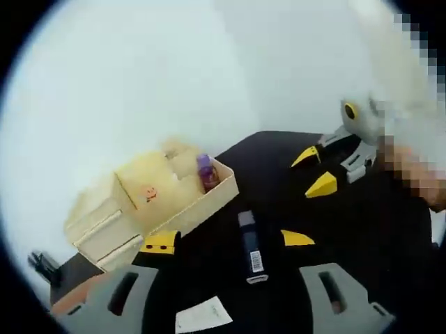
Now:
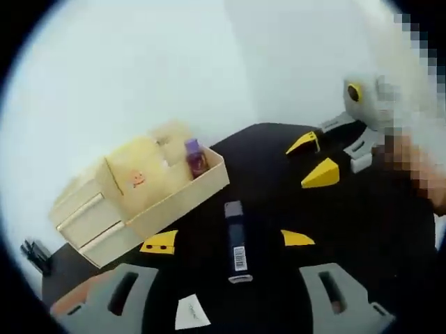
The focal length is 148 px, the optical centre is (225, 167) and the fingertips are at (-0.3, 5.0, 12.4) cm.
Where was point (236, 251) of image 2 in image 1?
[253, 255]
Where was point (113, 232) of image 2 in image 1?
[132, 245]
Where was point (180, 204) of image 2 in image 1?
[194, 216]
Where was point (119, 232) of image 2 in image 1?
[138, 244]
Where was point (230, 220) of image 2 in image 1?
[244, 228]
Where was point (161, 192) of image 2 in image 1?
[173, 204]
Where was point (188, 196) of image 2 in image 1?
[201, 208]
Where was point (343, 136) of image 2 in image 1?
[343, 147]
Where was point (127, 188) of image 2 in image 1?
[140, 202]
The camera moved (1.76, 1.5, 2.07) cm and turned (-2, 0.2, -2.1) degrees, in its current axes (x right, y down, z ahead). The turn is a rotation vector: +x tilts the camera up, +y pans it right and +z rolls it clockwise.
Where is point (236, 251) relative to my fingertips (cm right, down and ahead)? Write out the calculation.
Same point in image 1: (253, 255)
Lens distortion: too large to triangulate
Depth ≈ 14.5 cm
Right of the camera ≈ 1.3 cm
Down from the camera ≈ 9.4 cm
From the fingertips = (right, down, depth) − fingertips = (1.3, 9.4, 14.5) − (-0.3, 5.0, 12.4) = (1.6, 4.4, 2.1) cm
Would closing now pinch that exact spot? no
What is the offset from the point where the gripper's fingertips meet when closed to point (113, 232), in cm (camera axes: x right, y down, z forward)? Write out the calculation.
Same point in image 1: (132, 245)
Lens distortion: too large to triangulate
Depth ≈ 17.2 cm
Right of the camera ≈ -18.4 cm
Down from the camera ≈ 10.7 cm
From the fingertips = (right, down, depth) − fingertips = (-18.4, 10.7, 17.2) − (-0.3, 5.0, 12.4) = (-18.1, 5.7, 4.8) cm
Would closing now pinch that exact spot? no
